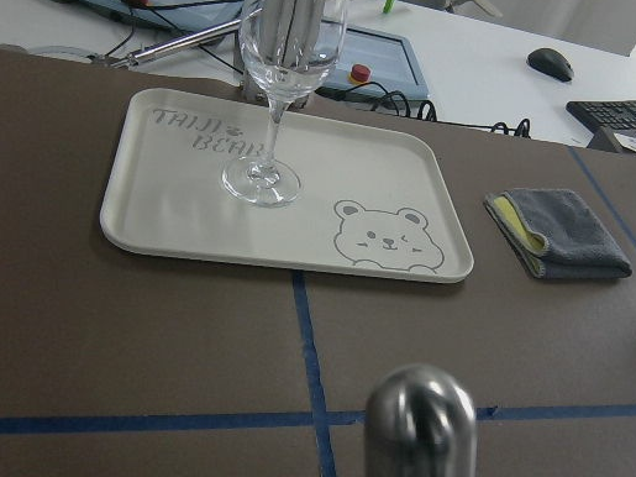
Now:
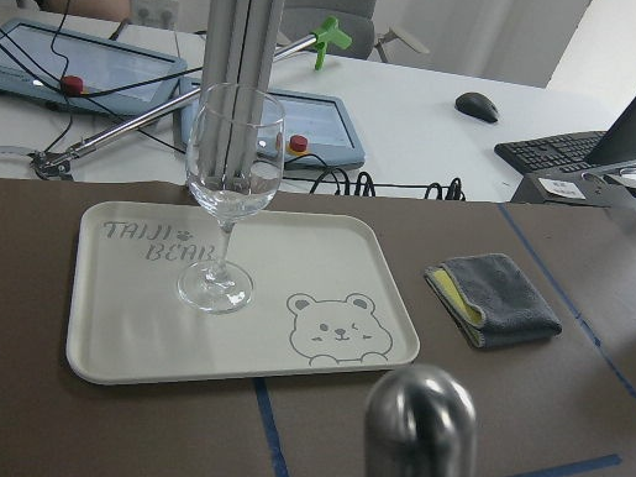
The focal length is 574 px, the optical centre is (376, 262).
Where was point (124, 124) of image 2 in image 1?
[185, 37]
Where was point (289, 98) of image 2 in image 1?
[354, 32]
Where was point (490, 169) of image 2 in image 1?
[560, 125]
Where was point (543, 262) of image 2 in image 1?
[615, 207]
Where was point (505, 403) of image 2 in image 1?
[563, 335]
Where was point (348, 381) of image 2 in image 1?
[393, 288]
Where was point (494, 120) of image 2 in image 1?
[568, 79]
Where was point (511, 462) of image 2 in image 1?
[566, 393]
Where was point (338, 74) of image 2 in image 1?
[407, 19]
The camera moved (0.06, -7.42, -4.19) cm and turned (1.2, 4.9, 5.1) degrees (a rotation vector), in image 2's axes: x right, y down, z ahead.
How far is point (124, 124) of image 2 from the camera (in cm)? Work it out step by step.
Same point in image 1: (185, 37)
Lens distortion: small
With the camera's turn undone = (185, 37) rotated by (-1.2, -4.9, -5.1) degrees = (111, 64)
Parallax in y = 64 - 124 = -60 px
Pixels from centre = 64 - 262 = -198 px
Depth = (focal length · move down - pixels from centre · move ahead) / parallax = (574 · (-7.42) - (-198) · (-4.19)) / (-60) = (-4259.08 - 829.62) / (-60) = -5088.7 / (-60) = 84.8 cm
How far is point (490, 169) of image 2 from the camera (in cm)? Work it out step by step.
Same point in image 1: (560, 125)
Lens distortion: small
With the camera's turn undone = (560, 125) rotated by (-1.2, -4.9, -5.1) degrees = (495, 127)
Parallax in y = 127 - 169 = -42 px
Pixels from centre = 127 - 262 = -135 px
Depth = (focal length · move down - pixels from centre · move ahead) / parallax = (574 · (-7.42) - (-135) · (-4.19)) / (-42) = (-4259.08 - 565.65) / (-42) = -4824.73 / (-42) = 114.9 cm
